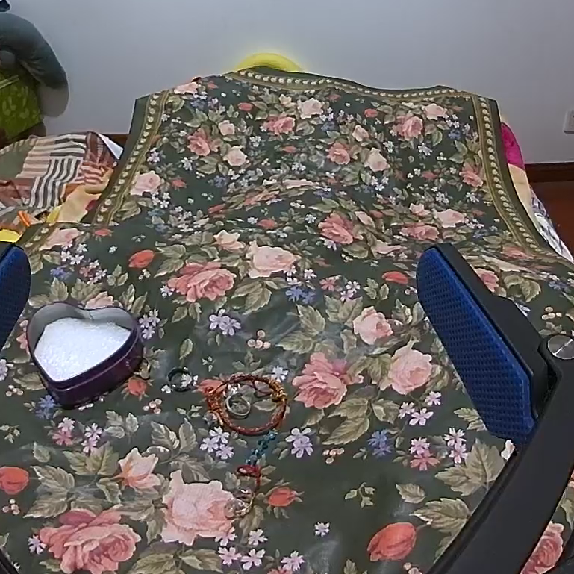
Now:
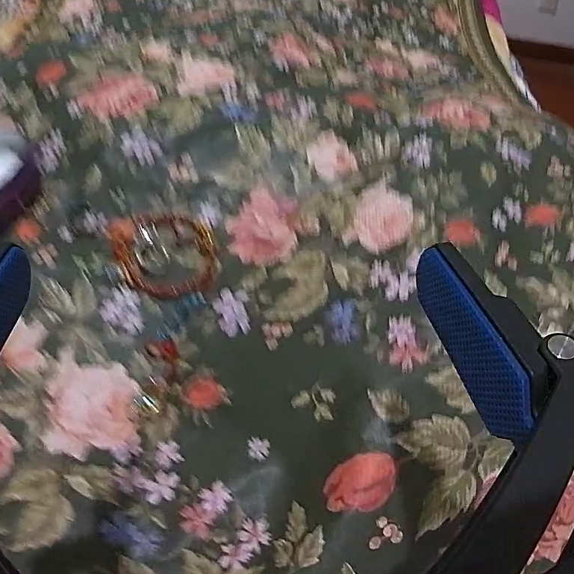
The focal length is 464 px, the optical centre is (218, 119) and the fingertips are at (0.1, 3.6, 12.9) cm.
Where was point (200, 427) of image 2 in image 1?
[279, 518]
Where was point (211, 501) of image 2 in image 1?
[290, 564]
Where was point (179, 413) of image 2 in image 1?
[263, 511]
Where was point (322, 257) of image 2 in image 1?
[366, 401]
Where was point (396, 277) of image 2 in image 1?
[418, 411]
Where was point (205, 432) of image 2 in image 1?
[283, 521]
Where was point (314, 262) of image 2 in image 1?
[360, 405]
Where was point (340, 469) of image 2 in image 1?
[378, 534]
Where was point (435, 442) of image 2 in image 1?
[443, 514]
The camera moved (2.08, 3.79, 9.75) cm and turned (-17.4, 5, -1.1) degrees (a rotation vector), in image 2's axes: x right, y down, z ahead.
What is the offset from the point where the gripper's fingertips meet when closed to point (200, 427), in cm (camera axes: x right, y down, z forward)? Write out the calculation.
Match in image 1: (279, 518)
Lens distortion: too large to triangulate
Estimated depth ≈ 17.1 cm
Right of the camera ≈ -0.8 cm
Down from the camera ≈ 13.5 cm
From the fingertips = (right, down, depth) − fingertips = (-0.8, 13.5, 17.1) − (0.1, 3.6, 12.9) = (-0.9, 9.9, 4.2) cm
Is that point where the fingertips would close? no
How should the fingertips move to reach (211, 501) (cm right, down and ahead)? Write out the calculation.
Match in image 1: (290, 564)
Lens distortion: too large to triangulate
Estimated depth ≈ 13.6 cm
Right of the camera ≈ -0.3 cm
Down from the camera ≈ 15.0 cm
From the fingertips = (right, down, depth) − fingertips = (-0.3, 15.0, 13.6) − (0.1, 3.6, 12.9) = (-0.4, 11.4, 0.7) cm
Is that point where the fingertips would close? no
